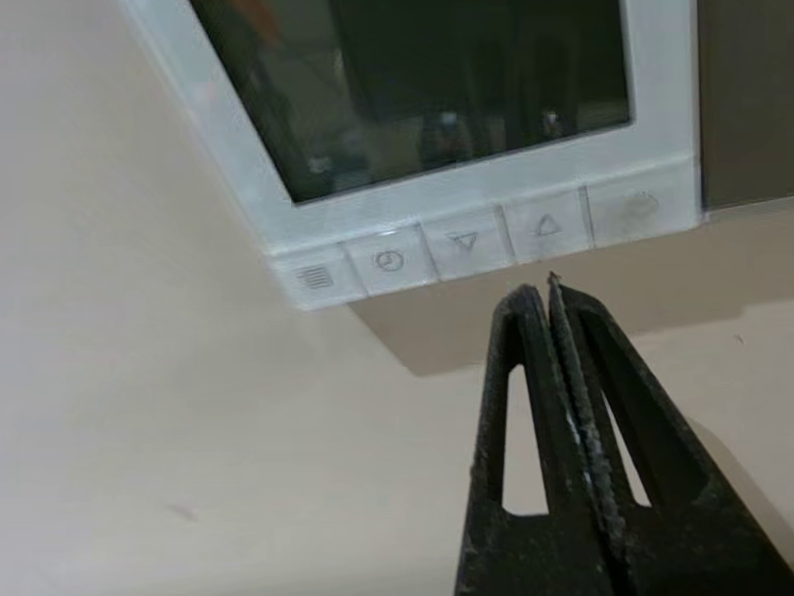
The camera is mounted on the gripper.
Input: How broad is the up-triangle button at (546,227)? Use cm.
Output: My estimate is 1.5 cm.
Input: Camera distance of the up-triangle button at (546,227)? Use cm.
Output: I'd estimate 12.6 cm.
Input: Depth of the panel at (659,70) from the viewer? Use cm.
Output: 10.6 cm.
